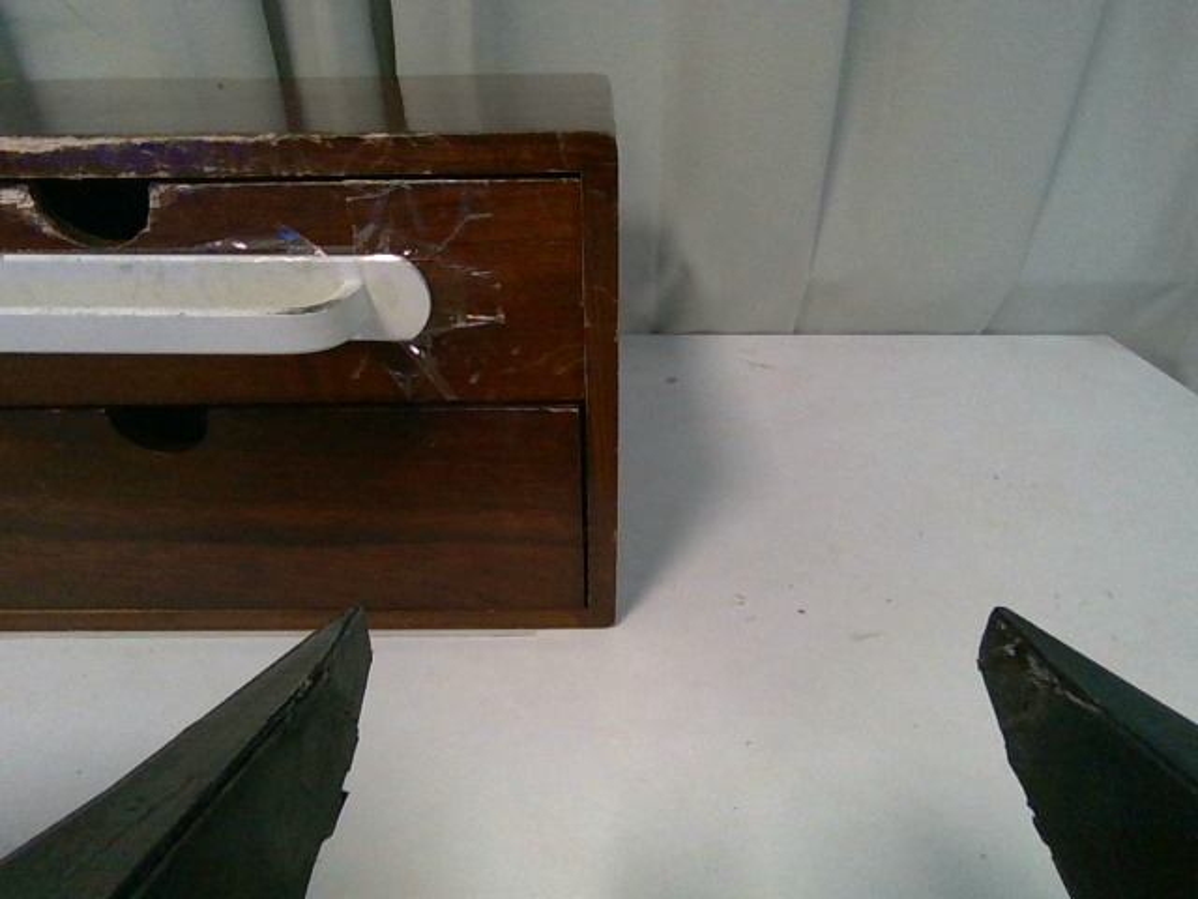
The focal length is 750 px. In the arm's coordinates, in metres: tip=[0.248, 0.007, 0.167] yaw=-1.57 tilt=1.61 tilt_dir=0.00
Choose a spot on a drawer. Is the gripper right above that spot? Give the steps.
Drawer: pixel (508, 253)
Where the gripper would land: below the image
Gap right in the image: about -0.038 m
Gap up in the image: about 0.175 m
Image right, in the arm's axes = (cos(yaw), sin(yaw)) = (cos(-1.57), sin(-1.57)) = (0.001, -1.000)
Image up, in the arm's axes = (-sin(yaw), cos(yaw)) = (1.000, 0.001)
Move = gap right * image right + gap up * image up = -0.038 * (0.001, -1.000) + 0.175 * (1.000, 0.001) = (0.175, 0.038) m
New position = tip + move = (0.248, 0.007) + (0.175, 0.038) = (0.423, 0.045) m
Length of the move = sqrt(0.175^2 + 0.038^2) = 0.179 m
Lined up (within 0.02 m)? 0.179 >= 0.02, so no
